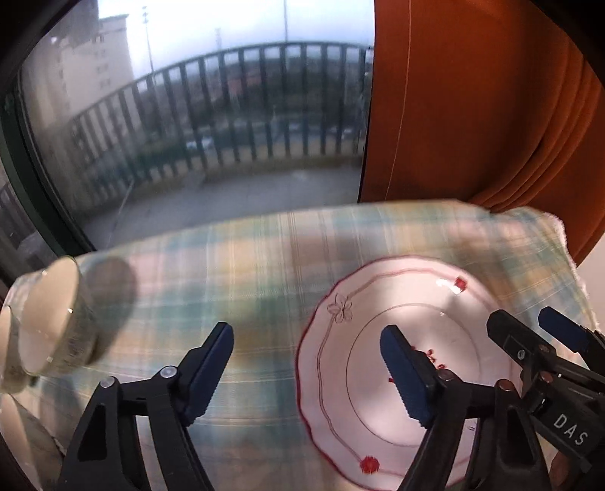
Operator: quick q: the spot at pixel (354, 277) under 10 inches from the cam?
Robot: yes
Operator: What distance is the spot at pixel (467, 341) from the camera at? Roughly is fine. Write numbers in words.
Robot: six inches
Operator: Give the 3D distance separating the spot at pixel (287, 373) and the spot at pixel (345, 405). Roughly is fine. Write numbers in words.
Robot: two inches
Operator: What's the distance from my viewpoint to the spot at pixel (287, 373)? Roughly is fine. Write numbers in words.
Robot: six inches
